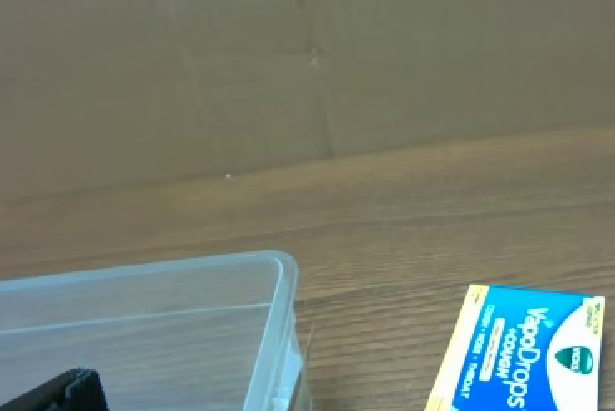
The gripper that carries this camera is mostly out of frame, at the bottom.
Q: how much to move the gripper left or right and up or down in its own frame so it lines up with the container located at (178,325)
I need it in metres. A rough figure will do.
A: 0.11 metres to the left, 0.13 metres down
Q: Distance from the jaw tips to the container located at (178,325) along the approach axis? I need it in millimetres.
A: 191 millimetres
